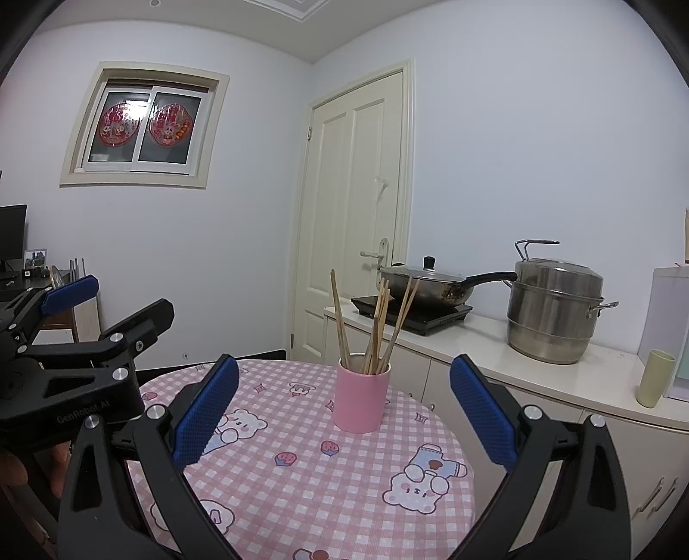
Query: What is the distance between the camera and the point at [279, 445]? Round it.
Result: About 0.32m
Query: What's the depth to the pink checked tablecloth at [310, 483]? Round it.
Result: About 0.25m
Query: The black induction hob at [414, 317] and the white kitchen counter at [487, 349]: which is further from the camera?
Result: The black induction hob
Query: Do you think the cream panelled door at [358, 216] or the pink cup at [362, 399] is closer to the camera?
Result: The pink cup
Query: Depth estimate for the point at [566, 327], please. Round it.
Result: About 0.44m
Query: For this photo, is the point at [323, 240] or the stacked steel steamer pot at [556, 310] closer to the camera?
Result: The stacked steel steamer pot at [556, 310]
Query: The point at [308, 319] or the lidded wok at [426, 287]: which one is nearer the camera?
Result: The lidded wok at [426, 287]
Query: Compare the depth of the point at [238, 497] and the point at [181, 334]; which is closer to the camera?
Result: The point at [238, 497]
